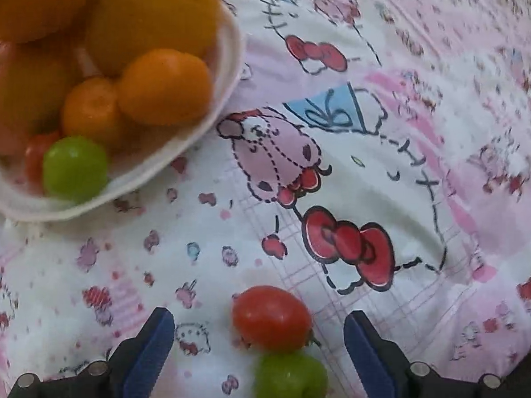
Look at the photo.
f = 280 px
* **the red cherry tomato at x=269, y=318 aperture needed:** 4 cm
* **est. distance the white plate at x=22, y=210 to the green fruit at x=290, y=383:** 16 cm
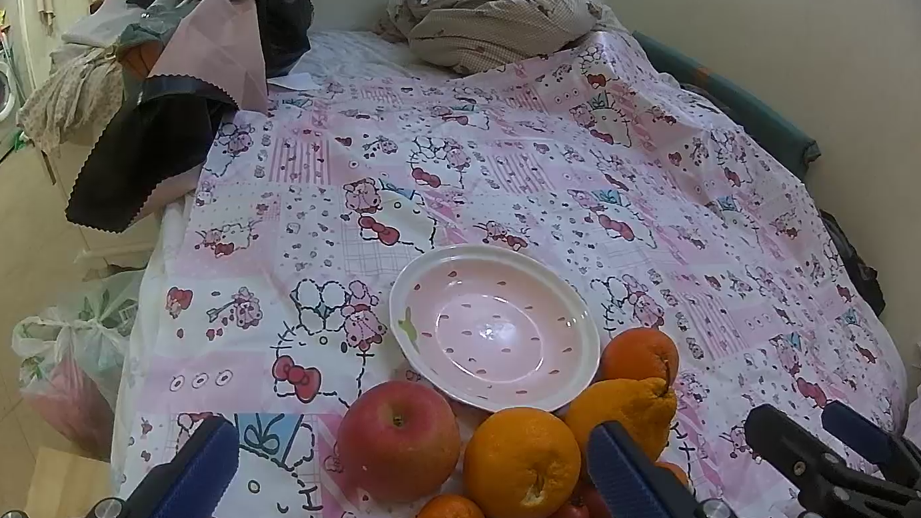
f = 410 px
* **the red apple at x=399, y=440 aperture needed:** 8 cm
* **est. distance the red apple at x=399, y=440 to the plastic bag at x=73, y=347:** 68 cm
